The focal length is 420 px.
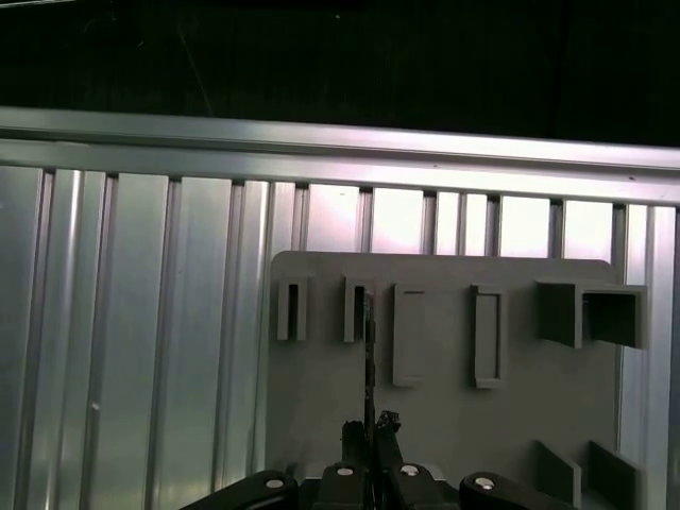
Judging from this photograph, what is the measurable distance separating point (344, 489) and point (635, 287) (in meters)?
0.196

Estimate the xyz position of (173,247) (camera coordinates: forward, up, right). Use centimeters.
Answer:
(25.8, 0.8, -10.1)

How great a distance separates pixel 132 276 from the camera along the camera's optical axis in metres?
0.257

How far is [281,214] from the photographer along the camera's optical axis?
0.259m

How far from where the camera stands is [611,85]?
1.069 meters

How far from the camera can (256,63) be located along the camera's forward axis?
3.475 feet

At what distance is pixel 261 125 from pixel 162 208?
0.080m

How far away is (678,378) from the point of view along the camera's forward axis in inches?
10.10

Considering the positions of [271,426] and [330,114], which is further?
[330,114]

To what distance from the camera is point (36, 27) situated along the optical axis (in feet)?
3.454

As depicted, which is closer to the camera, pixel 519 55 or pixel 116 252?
pixel 116 252

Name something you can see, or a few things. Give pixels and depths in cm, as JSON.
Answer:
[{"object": "grey fixture plate", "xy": [320, 404], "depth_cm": 25.0}]

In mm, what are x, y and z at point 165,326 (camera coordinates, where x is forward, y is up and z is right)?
(256, -40, -105)

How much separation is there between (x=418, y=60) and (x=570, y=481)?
105.6 cm

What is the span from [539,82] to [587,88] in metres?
0.126

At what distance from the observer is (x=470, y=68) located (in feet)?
3.486

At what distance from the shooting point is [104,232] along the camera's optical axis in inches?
10.16
